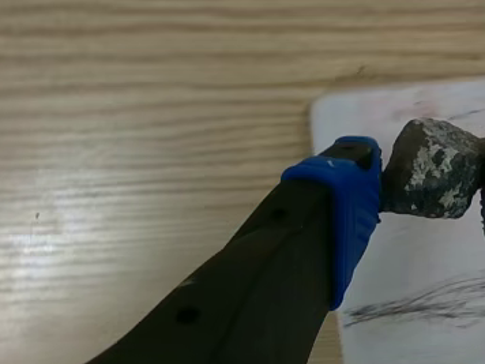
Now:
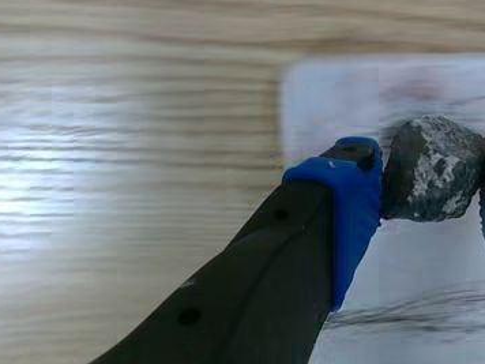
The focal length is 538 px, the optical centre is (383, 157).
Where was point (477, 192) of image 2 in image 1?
[478, 192]
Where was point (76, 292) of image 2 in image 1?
[143, 309]
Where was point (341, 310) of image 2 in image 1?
[372, 303]
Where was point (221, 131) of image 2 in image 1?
[262, 158]
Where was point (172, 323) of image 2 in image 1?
on the gripper
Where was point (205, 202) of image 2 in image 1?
hidden
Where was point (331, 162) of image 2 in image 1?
on the gripper
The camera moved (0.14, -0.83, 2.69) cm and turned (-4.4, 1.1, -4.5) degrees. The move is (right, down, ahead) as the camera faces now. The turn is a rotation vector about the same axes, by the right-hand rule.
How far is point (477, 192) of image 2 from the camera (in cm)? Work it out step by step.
In image 1: (478, 192)
Lens distortion: small
With the camera's turn undone = (478, 192) rotated by (4.4, -1.1, 4.5) degrees = (466, 158)
Disparity in y = 158 - 192 = -34 px
Pixels from centre = 158 - 157 = 1 px
Depth = (focal length * move down - pixels from centre * move ahead) / disparity = (538 * (-0.83) - 1 * 2.69) / (-34) = (-446.54 - 2.69) / (-34) = -449.23 / (-34) = 13.2 cm
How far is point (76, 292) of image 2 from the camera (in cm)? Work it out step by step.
In image 1: (143, 309)
Lens distortion: small
With the camera's turn undone = (143, 309) rotated by (4.4, -1.1, 4.5) degrees = (125, 247)
Disparity in x = 125 - 76 = 49 px
Pixels from centre = 125 - 383 = -258 px
Depth = (focal length * move right - pixels from centre * move ahead) / disparity = (538 * 0.14 - (-258) * 2.69) / 49 = (75.32 - (-694.02)) / 49 = 769.34 / 49 = 15.7 cm
